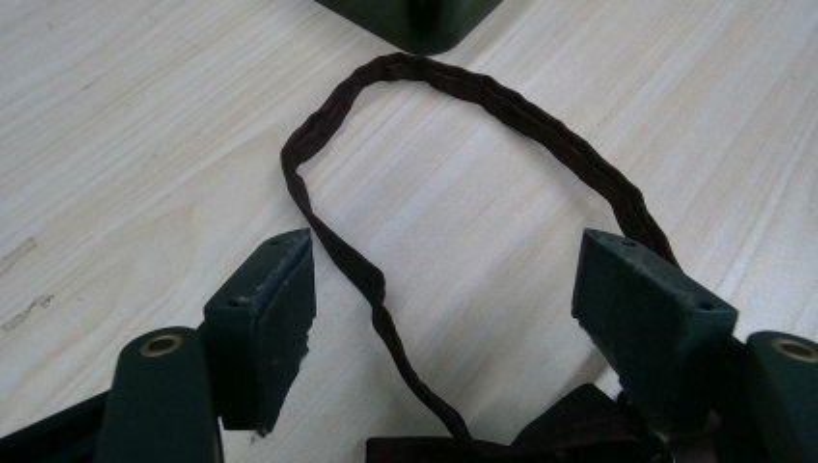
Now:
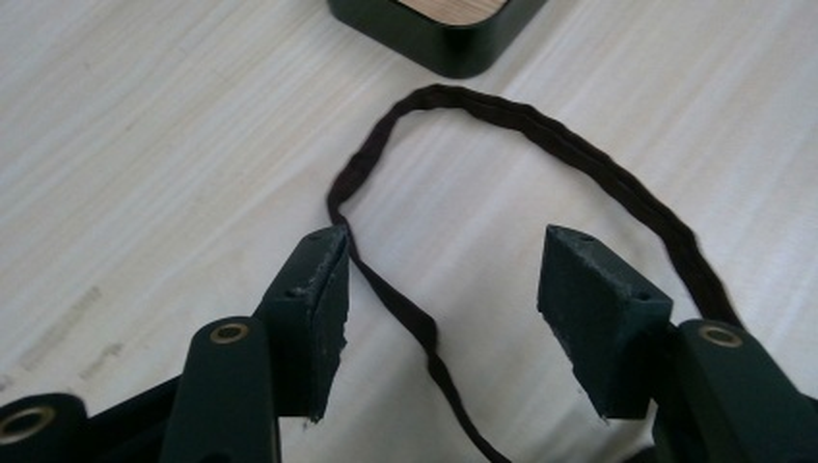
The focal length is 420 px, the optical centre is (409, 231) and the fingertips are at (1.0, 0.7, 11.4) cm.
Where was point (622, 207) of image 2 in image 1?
[576, 177]
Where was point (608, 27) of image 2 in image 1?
[568, 17]
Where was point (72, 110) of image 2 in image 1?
[29, 67]
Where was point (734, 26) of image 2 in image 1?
[683, 22]
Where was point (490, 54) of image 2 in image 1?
[456, 35]
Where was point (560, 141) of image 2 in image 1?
[517, 113]
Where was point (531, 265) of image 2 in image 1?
[485, 227]
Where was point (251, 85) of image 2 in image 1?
[218, 52]
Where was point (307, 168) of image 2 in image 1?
[267, 131]
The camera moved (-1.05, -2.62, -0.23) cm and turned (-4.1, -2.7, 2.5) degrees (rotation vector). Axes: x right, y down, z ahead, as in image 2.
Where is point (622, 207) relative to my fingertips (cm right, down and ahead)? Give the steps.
In image 1: (576, 177)
Lens distortion: small
Corrected for the turn = (576, 177) rotated by (4.1, 2.7, -2.5) degrees = (598, 137)
Parallax in y = 137 - 207 = -70 px
Pixels from centre = 137 - 231 = -94 px
Depth = (focal length * move down - pixels from centre * move ahead) / parallax = (420 * (-2.62) - (-94) * (-0.23)) / (-70) = (-1100.4 - 21.62) / (-70) = -1122.02 / (-70) = 16.0 cm
Right of the camera = (x - centre x) * depth / focal length = (622 - 409) * 16.0 / 420 = 8.1 cm
Down from the camera = (y - centre y) * depth / focal length = (207 - 231) * 16.0 / 420 = -0.9 cm
Offset = (right, down, depth) - fingertips = (8.1, -0.9, 16.0) - (1.0, 0.7, 11.4) = (7.1, -1.6, 4.6) cm
Between the fingers? no
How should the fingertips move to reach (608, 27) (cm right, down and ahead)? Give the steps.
In image 1: (568, 17)
Lens distortion: small
Corrected for the turn = (568, 17) rotated by (4.1, 2.7, -2.5) degrees = (587, -35)
Parallax in y = -35 - 27 = -62 px
Pixels from centre = -35 - 231 = -266 px
Depth = (focal length * move down - pixels from centre * move ahead) / parallax = (420 * (-2.62) - (-266) * (-0.23)) / (-62) = (-1100.4 - 61.18) / (-62) = -1161.58 / (-62) = 18.7 cm
Right of the camera: about 9.0 cm
Down from the camera: about -9.2 cm
Offset = (right, down, depth) - fingertips = (9.0, -9.2, 18.7) - (1.0, 0.7, 11.4) = (8.0, -9.9, 7.3) cm
Between the fingers? no
